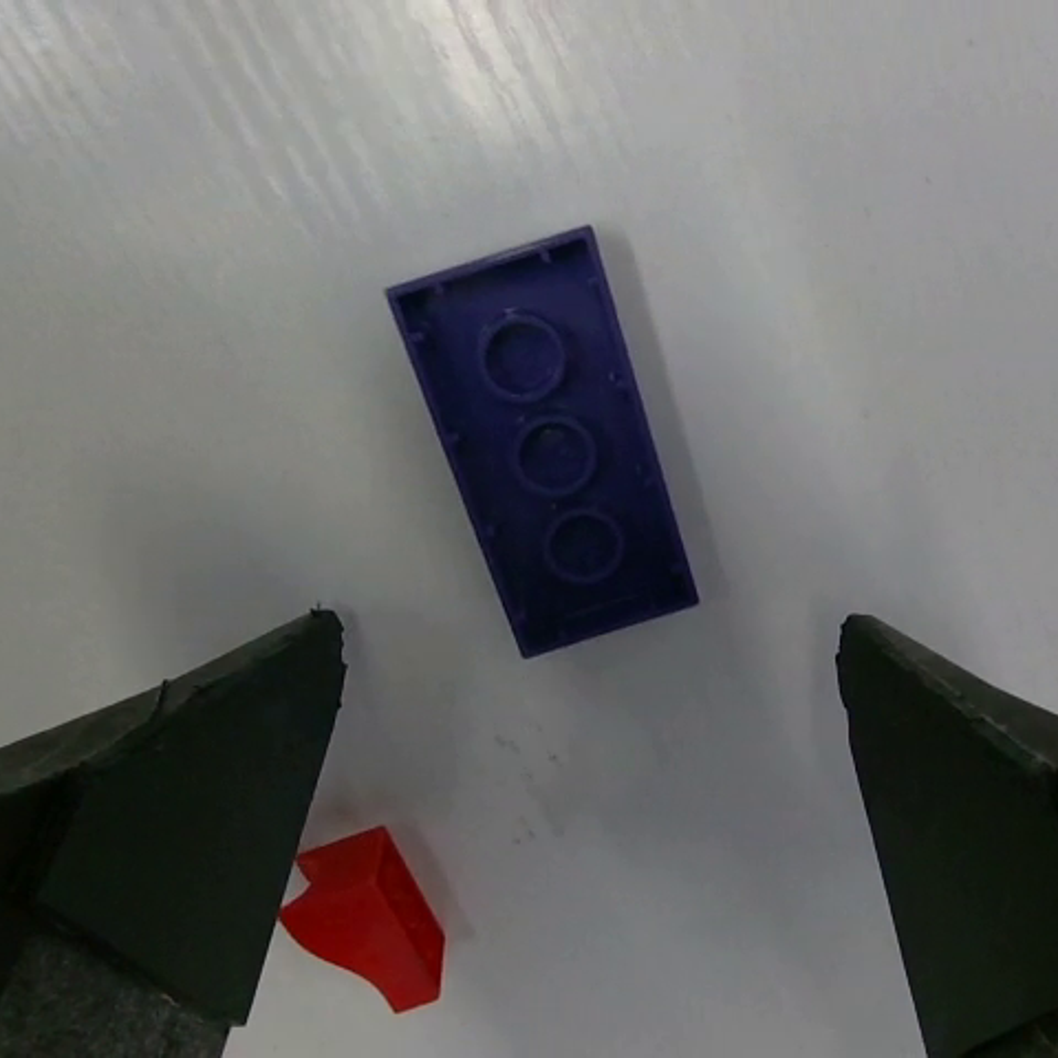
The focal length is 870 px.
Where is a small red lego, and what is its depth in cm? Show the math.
Location: (364, 913)
Edge pixels: (319, 847), (408, 1010)
Span in pixels = sqrt((408 - 319)**2 + (1010 - 847)**2) = 186 px
Actual span ~ 3.7 cm
Distance = focal length * actual span / span in pixels = 870 * 3.7 / 186 = 17.3 cm
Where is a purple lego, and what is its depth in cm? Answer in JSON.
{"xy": [543, 441], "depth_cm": 14.2}
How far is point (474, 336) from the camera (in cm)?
13.5
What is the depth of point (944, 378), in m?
0.15
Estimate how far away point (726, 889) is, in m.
0.18
